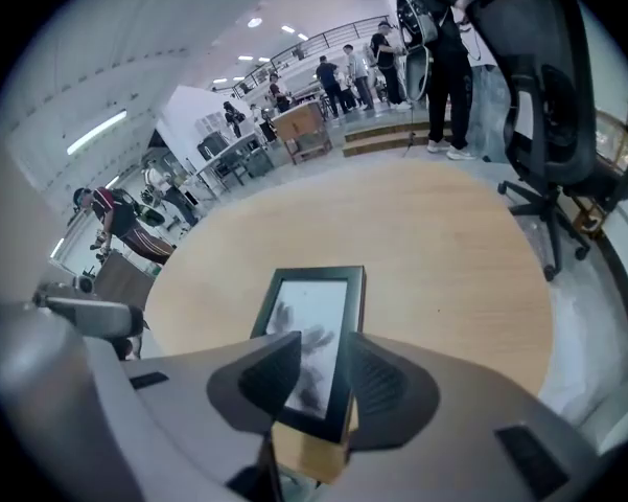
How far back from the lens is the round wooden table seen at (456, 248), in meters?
It's about 0.144 meters away.

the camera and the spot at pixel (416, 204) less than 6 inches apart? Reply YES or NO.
NO.

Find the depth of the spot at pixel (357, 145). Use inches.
The spot at pixel (357, 145) sits about 64.0 inches away.

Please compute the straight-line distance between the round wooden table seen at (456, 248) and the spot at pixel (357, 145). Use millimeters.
I'd say 1959 millimeters.

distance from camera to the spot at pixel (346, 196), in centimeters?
About 28.6 centimeters.

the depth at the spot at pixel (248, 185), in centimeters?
287.8 centimeters from the camera.

